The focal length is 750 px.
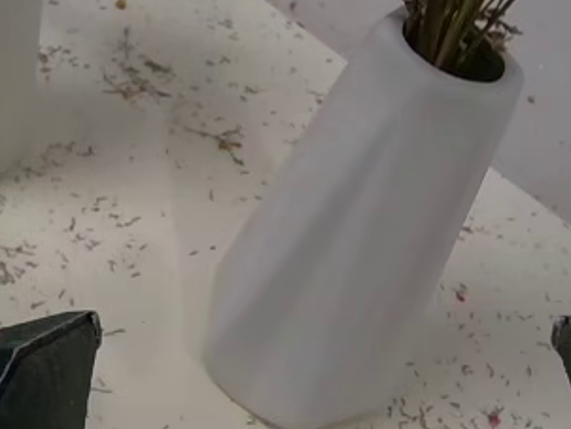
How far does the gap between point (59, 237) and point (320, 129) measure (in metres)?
0.131

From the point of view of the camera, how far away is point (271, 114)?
1.294 ft

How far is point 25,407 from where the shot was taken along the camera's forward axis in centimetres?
7.5

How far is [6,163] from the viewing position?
303 millimetres

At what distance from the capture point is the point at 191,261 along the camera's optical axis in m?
0.307

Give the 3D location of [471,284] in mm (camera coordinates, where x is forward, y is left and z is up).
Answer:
(349, -87, -33)

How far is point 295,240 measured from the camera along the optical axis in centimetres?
21.7

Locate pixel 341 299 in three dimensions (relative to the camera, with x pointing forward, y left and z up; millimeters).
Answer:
(218, -16, -25)

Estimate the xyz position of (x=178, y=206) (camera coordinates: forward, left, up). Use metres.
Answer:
(0.326, 0.046, 0.003)

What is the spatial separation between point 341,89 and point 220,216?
0.135m

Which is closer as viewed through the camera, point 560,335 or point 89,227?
point 560,335

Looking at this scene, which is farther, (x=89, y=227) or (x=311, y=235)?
(x=89, y=227)

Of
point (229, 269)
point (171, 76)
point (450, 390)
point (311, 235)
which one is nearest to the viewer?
point (311, 235)

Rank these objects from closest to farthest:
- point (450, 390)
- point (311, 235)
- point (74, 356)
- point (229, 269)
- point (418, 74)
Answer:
point (74, 356), point (418, 74), point (311, 235), point (229, 269), point (450, 390)

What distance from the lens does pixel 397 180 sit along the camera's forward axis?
19.5 cm

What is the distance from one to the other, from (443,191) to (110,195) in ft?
0.549

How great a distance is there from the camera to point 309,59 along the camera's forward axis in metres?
0.442

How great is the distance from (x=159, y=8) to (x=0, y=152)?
0.171m

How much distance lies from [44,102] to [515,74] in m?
0.228

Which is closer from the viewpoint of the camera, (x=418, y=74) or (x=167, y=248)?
(x=418, y=74)

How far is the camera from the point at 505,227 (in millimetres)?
388

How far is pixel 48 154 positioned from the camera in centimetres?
32.4
